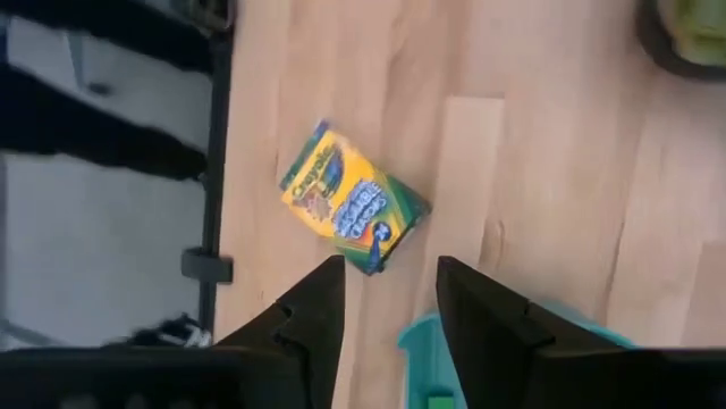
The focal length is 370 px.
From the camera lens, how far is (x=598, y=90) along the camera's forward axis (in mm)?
255

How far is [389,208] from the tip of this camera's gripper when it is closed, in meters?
0.169

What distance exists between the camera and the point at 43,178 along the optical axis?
52.84 inches

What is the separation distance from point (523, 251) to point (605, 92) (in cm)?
12.4

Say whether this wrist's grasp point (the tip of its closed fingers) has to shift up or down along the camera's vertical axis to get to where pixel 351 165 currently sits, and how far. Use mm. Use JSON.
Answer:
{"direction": "up", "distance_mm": 50}

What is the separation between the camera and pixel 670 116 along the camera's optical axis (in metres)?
0.244

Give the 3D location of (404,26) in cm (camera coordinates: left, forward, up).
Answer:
(-3.6, 29.0, 14.2)

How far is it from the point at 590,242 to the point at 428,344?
14.5 cm

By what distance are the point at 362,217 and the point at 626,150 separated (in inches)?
7.52

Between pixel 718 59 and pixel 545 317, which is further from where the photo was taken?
pixel 718 59

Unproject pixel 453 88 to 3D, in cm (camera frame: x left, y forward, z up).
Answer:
(-7.2, 28.3, 9.1)

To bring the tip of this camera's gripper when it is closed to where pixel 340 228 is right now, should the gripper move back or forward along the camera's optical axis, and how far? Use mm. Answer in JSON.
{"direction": "forward", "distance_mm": 179}

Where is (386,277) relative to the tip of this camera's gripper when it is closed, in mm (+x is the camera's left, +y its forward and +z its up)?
(-12, 201, -41)

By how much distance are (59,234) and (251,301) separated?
1.427 m

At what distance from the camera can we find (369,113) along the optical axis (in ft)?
0.994

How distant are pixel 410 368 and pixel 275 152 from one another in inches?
8.52

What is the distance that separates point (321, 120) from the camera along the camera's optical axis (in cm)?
31.4

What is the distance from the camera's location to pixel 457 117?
28.3 centimetres

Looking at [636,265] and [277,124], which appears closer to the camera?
[636,265]

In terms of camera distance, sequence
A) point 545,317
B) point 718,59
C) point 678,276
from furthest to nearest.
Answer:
1. point 678,276
2. point 718,59
3. point 545,317

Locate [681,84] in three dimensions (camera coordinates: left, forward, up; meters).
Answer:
(-0.212, 0.241, 0.081)

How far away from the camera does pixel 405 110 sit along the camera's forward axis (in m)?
0.294

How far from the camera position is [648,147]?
24.9cm

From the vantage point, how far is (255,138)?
1.101ft

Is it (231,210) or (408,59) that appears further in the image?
(231,210)

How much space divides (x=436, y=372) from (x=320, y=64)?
27.4 centimetres

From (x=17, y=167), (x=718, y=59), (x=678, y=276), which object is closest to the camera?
(x=718, y=59)
